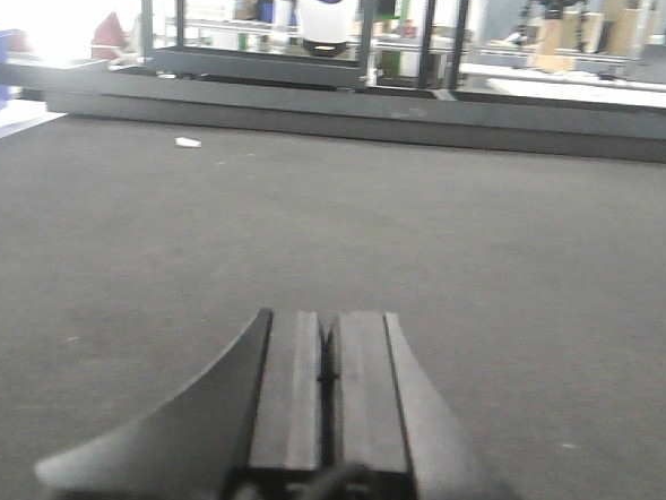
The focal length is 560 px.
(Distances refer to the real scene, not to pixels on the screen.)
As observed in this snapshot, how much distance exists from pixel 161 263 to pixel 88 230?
0.11 meters

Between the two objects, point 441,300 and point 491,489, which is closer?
point 491,489

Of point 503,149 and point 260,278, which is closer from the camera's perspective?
point 260,278

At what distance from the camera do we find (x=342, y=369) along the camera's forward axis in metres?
0.10

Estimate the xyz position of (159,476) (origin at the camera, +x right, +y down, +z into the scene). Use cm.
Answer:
(-2.0, 2.6, 6.5)

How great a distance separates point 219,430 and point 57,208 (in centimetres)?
57.6

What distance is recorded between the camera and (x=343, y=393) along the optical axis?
93 mm

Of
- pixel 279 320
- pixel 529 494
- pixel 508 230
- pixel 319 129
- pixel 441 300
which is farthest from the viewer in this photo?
pixel 319 129

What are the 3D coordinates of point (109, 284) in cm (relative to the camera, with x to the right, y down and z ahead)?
(-17.8, 2.7, 44.0)

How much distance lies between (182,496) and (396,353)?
5.3cm

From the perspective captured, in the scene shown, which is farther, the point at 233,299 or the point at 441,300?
the point at 441,300

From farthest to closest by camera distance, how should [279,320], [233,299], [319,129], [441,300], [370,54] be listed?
1. [370,54]
2. [319,129]
3. [441,300]
4. [233,299]
5. [279,320]

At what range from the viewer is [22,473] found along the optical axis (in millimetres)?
266

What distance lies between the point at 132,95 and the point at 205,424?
3.308ft

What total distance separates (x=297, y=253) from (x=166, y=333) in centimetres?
17.3

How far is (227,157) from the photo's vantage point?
0.81 meters

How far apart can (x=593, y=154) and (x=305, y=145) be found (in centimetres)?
49.9

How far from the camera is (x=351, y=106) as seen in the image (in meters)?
0.97

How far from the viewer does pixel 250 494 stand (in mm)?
71

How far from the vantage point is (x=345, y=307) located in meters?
0.44

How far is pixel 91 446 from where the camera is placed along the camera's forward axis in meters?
0.07

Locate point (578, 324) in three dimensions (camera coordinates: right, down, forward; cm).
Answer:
(19.1, 5.8, 44.7)

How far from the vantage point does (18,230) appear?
52.2cm
